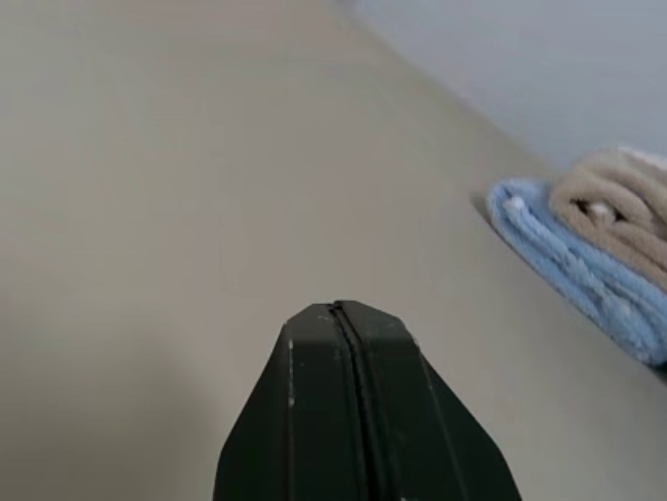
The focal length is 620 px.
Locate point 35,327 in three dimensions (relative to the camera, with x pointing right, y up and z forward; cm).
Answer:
(-7.8, -2.0, 15.3)

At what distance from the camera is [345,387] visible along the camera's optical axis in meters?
0.069

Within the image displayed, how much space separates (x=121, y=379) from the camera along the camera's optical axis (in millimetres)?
154

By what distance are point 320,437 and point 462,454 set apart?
1.5cm

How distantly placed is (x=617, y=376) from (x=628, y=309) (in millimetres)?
41

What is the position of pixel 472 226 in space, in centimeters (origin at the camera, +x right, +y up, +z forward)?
(8.5, 1.5, 39.4)

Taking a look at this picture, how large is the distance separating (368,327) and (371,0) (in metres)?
0.899

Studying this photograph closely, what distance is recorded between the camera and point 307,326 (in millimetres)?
82

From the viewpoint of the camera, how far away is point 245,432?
0.216ft

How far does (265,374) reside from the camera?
7.3 cm

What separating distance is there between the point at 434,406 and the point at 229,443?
23 millimetres

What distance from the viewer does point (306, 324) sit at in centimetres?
8.2

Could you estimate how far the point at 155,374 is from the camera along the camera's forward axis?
0.161 m

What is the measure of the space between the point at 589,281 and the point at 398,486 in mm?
335

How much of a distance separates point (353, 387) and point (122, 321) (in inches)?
4.68

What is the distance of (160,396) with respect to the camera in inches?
6.14

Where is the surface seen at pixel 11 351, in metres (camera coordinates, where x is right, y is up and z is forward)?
(-0.079, -0.025, 0.143)

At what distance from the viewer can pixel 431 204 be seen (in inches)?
15.27
